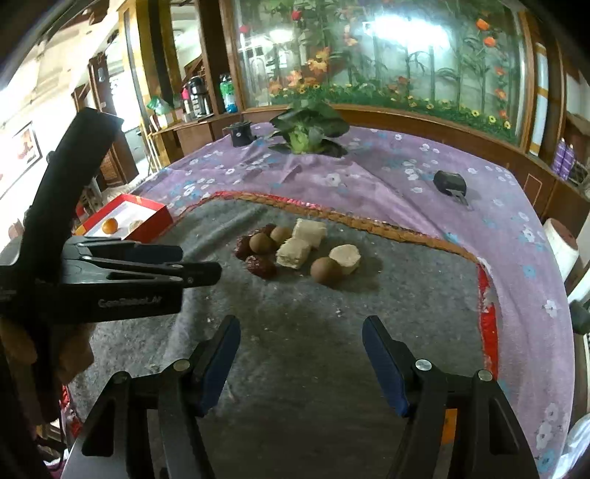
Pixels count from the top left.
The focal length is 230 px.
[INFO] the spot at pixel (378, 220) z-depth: 252 millimetres
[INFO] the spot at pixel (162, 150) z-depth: 1774 millimetres
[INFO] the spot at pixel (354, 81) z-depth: 978 millimetres
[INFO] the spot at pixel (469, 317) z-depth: 150 millimetres
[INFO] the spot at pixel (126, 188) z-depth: 2580 millimetres
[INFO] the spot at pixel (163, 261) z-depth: 185 millimetres
